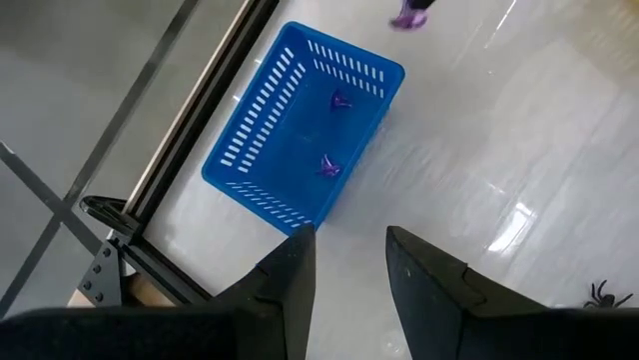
depth of the spot at pixel (38,256): 155.0 centimetres
depth of the spot at pixel (526,265): 24.7 centimetres
depth of the spot at pixel (117,139): 150.0 centimetres
depth of the spot at pixel (364,171): 29.3 centimetres
